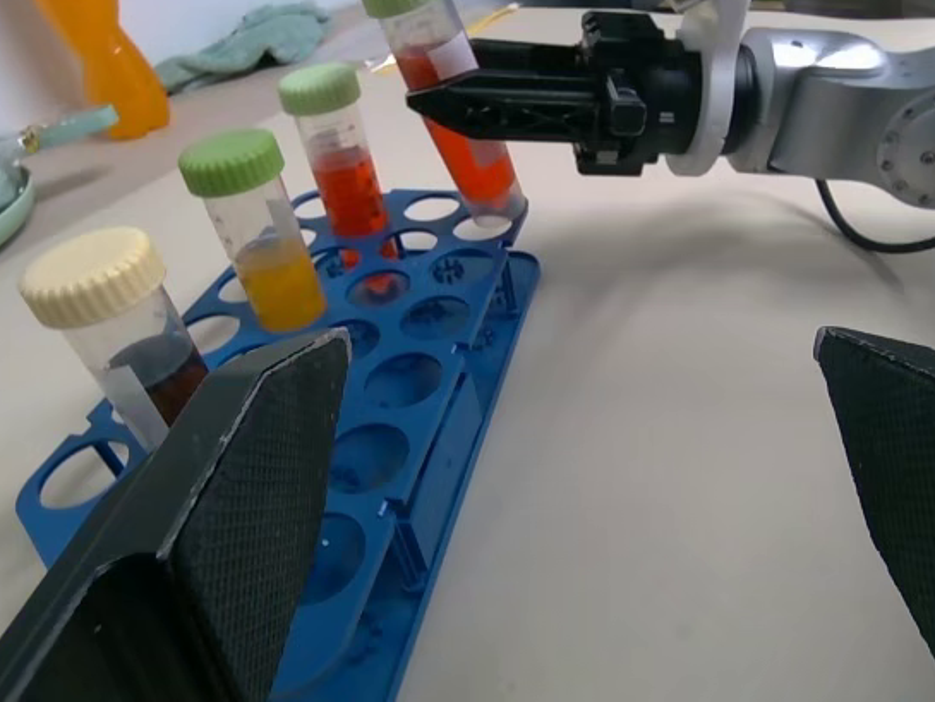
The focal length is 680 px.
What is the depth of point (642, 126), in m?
0.257
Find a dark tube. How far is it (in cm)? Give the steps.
Position in the image: (127, 344)
Edges: (82, 364), (167, 293)
Size in pixels = sqrt((167 - 82)^2 + (364 - 293)^2) = 111 px
Physical size: about 2.9 cm
Distance = focal length * physical size / size in pixels = 680 * 2.9 / 111 = 17.8 cm
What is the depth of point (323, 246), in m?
0.319
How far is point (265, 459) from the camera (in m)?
0.072
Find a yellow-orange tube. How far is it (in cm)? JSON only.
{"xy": [265, 230], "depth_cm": 24.4}
